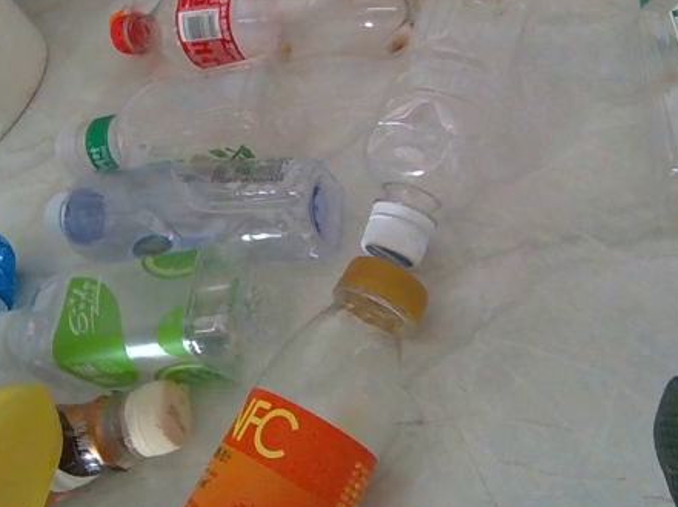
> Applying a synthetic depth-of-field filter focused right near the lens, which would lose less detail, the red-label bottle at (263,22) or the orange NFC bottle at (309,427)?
the orange NFC bottle
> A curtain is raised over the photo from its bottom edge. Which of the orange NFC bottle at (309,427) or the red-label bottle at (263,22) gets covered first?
the orange NFC bottle
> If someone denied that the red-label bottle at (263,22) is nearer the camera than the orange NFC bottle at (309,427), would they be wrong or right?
right
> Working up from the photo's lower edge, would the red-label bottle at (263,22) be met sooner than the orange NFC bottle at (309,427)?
no
